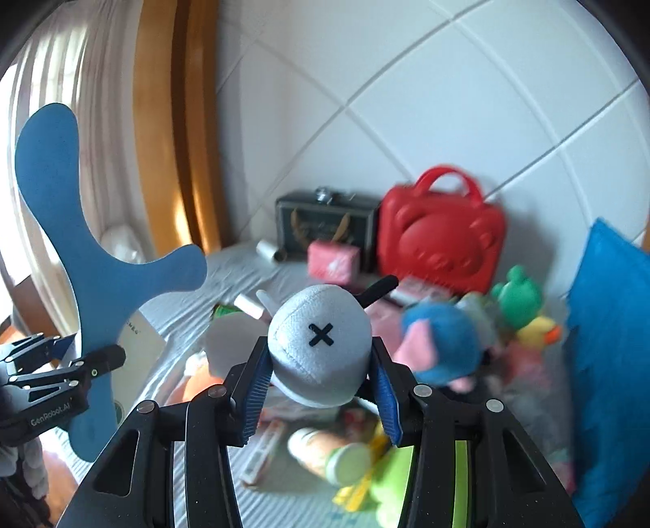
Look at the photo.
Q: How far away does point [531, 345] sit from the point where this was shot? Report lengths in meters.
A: 0.329m.
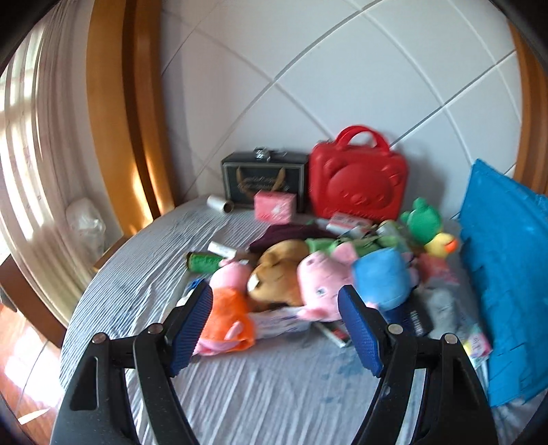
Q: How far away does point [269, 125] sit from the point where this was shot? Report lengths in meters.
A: 0.641m.
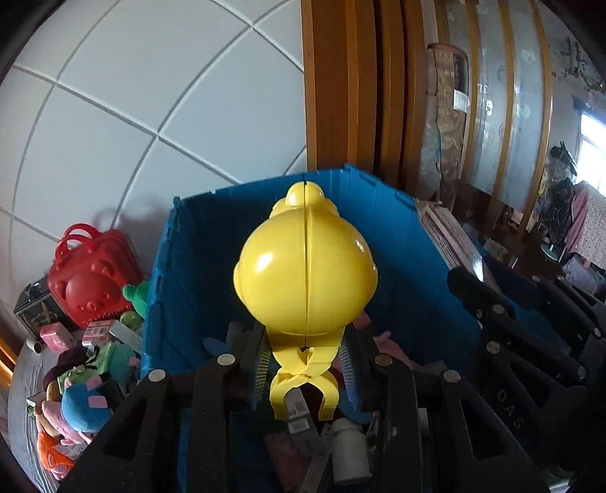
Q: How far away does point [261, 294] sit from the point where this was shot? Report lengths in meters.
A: 0.076m.
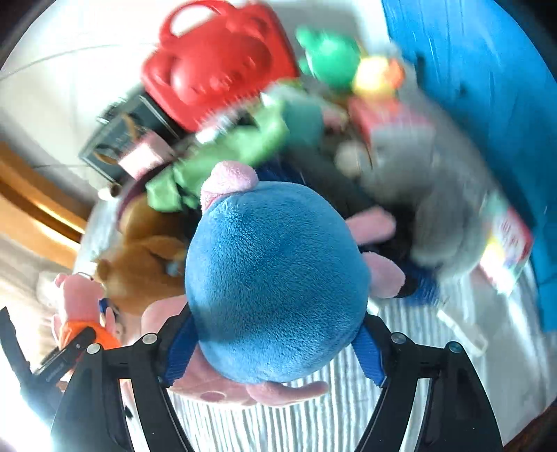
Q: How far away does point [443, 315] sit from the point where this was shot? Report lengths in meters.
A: 0.155m.
